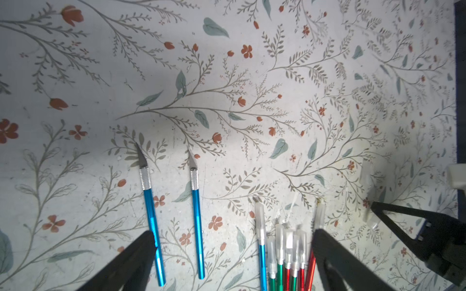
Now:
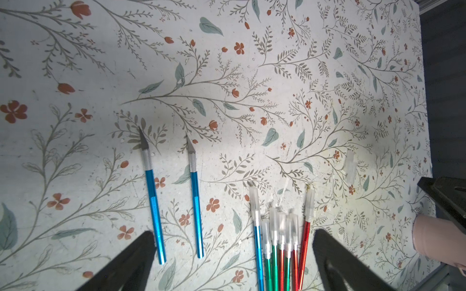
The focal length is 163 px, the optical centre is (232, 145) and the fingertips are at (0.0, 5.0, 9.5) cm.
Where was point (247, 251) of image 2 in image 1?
[250, 270]
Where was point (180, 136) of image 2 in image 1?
[181, 151]
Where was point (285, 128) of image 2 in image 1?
[296, 138]
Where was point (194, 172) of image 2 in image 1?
[195, 189]
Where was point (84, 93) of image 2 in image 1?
[77, 108]
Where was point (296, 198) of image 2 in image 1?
[305, 213]
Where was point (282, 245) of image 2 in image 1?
[289, 264]
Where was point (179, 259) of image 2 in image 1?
[179, 279]
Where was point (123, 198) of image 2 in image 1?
[121, 219]
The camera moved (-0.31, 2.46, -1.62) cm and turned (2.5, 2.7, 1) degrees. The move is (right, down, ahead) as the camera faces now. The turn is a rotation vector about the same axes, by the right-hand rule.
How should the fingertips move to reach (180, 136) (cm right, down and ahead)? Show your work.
Match in image 1: (181, 151)
Lens distortion: small
With the camera's turn undone = (181, 151) rotated by (-2.5, -2.7, -1) degrees = (172, 159)
Parallax in y = 159 − 136 = 23 px
Pixels from centre = 159 − 145 = 14 px
Depth = (focal length × move down − pixels from centre × move ahead) ÷ parallax = (163 × 2.46 − 14 × (-1.62)) ÷ 23 = (400.98 − (-22.68)) ÷ 23 = 423.66 ÷ 23 = 18.4 cm
Right of the camera = (x − centre x) × depth ÷ focal length = (180 − 232) × 18.4 ÷ 163 = -5.9 cm
Down from the camera = (y − centre y) × depth ÷ focal length = (136 − 145) × 18.4 ÷ 163 = -1.0 cm
Offset = (right, down, depth) − fingertips = (-5.9, -1.0, 18.4) − (0.0, 5.0, 9.5) = (-5.9, -6.0, 8.9) cm
Would the fingertips close on that exact spot? no
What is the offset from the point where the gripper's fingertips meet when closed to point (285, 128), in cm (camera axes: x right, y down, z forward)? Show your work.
Match in image 1: (296, 138)
Lens distortion: small
With the camera's turn undone = (296, 138) rotated by (-2.5, -2.7, -1) degrees = (287, 144)
Parallax in y = 144 − 128 = 16 px
Pixels from centre = 144 − 145 = -1 px
Depth = (focal length × move down − pixels from centre × move ahead) ÷ parallax = (163 × 2.46 − (-1) × (-1.62)) ÷ 16 = (400.98 − 1.62) ÷ 16 = 399.36 ÷ 16 = 25.0 cm
Right of the camera ≈ 8.1 cm
Down from the camera ≈ -2.4 cm
Offset = (right, down, depth) − fingertips = (8.1, -2.4, 25.0) − (0.0, 5.0, 9.5) = (8.1, -7.4, 15.5) cm
Would the fingertips close on that exact spot? no
